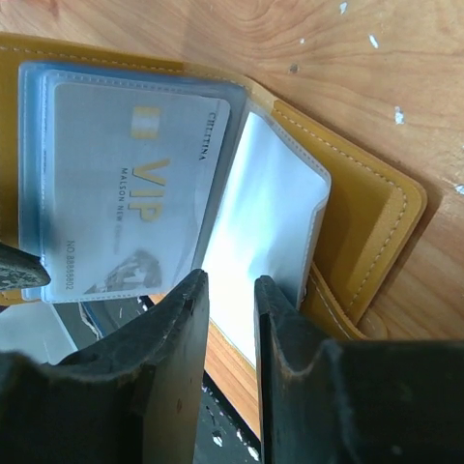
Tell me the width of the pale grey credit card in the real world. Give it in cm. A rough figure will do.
6 centimeters
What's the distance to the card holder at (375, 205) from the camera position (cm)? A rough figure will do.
12 centimeters
